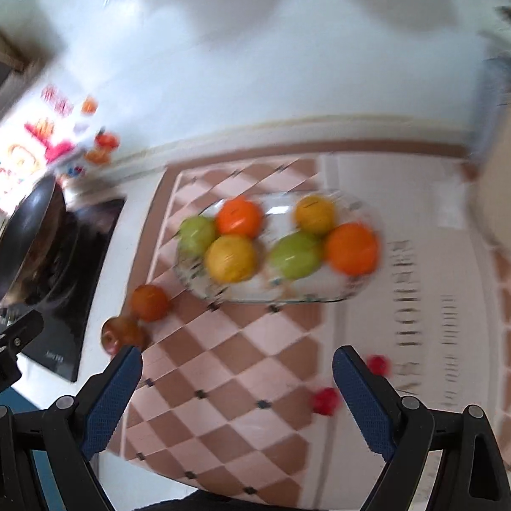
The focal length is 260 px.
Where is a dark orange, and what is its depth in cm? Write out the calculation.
Location: (239, 217)
Opposite edges: (217, 213), (263, 218)
Size in pixels = sqrt((263 - 217)^2 + (218 - 213)^2) = 46 px
Physical size ≈ 6.2 cm
Distance = focal length * physical size / size in pixels = 260 * 6.2 / 46 = 35.0 cm
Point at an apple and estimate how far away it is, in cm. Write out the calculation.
Location: (197, 230)
Opposite edges: (183, 250), (209, 218)
Size in pixels = sqrt((209 - 183)^2 + (250 - 218)^2) = 41 px
Physical size ≈ 5.9 cm
Distance = focal length * physical size / size in pixels = 260 * 5.9 / 41 = 37.4 cm
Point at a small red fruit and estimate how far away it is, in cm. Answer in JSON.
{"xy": [326, 402], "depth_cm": 24.8}
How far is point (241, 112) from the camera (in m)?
0.39
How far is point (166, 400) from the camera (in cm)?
32.9
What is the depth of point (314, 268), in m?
0.30
